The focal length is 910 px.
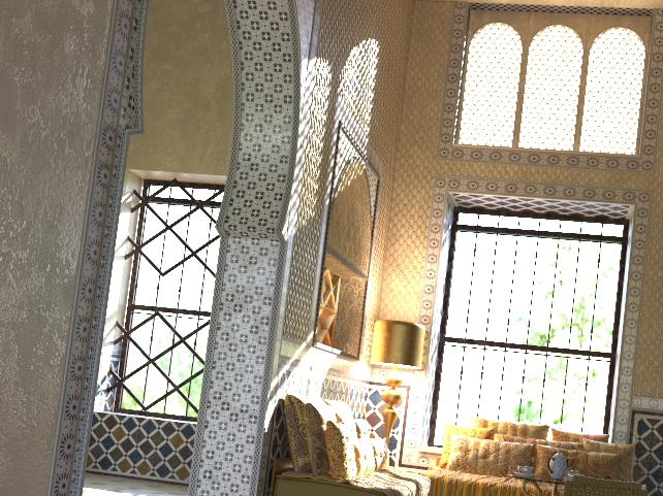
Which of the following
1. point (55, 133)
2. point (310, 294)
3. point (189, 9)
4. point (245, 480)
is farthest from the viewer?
point (189, 9)

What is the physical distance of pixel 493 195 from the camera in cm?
1398

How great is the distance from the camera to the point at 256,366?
9.10 meters

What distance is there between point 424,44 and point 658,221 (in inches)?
179

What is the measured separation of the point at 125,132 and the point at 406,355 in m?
7.46

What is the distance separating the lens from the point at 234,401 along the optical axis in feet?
29.8

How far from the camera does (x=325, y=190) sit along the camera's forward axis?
10628 millimetres

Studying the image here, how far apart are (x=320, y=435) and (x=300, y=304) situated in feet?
4.78

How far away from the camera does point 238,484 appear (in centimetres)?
892

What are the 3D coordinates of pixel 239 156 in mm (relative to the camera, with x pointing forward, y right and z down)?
(9552, -927, -917)

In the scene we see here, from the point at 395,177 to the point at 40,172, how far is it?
961 centimetres

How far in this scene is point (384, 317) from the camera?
14.0 metres

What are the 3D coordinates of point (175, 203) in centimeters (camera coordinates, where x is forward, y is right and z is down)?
(1592, -263, -73)

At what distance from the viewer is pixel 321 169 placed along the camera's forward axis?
10.4 m

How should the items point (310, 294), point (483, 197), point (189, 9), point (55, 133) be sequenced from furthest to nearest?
point (189, 9) > point (483, 197) > point (310, 294) > point (55, 133)

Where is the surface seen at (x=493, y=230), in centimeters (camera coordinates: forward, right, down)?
(1481, 262, -29)

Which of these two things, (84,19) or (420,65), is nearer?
(84,19)

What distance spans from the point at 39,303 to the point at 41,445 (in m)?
0.82

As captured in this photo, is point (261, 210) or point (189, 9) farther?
point (189, 9)

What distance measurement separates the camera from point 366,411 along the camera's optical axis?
45.0 ft

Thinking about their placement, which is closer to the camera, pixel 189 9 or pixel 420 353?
pixel 420 353

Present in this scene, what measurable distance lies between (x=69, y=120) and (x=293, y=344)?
4.88 meters

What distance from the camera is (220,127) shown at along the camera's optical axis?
15248 millimetres
